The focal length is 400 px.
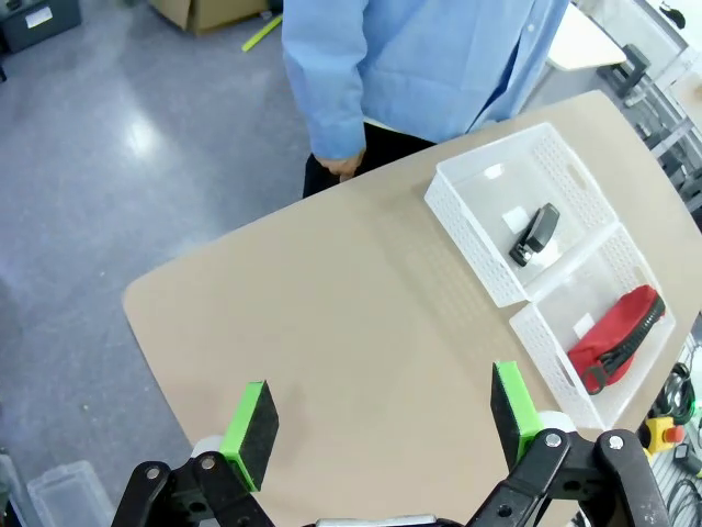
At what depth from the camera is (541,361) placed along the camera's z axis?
499mm

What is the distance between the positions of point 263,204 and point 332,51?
111.0cm

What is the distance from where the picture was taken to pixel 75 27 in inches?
64.71

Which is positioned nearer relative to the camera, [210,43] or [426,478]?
[426,478]

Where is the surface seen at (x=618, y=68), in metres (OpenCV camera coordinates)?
(2.561, -1.945, 2.874)

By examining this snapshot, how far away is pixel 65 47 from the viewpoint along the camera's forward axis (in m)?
1.580

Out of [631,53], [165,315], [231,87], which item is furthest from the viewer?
[631,53]

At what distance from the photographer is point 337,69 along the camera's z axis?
0.456 meters

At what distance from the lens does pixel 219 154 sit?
5.070 feet

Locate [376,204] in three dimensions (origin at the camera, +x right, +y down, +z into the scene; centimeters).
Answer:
(3.4, -9.0, 54.2)

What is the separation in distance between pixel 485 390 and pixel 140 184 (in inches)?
57.78

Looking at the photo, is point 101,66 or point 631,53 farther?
point 631,53

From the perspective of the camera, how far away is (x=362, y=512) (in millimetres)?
395

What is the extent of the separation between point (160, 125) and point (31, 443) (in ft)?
4.552

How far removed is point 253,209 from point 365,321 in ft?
3.711

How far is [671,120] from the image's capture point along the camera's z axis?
113.37 inches

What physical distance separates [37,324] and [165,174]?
2.561 feet

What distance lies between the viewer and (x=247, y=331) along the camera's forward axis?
441 millimetres

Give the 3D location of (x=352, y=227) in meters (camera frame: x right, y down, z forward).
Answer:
(0.001, -0.056, 0.520)

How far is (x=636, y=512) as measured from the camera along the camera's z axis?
0.201 ft

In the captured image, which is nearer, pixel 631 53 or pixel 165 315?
pixel 165 315

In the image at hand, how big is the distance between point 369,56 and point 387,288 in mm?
333

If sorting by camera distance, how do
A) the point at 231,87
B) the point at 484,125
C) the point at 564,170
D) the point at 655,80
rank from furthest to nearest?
the point at 655,80, the point at 231,87, the point at 484,125, the point at 564,170
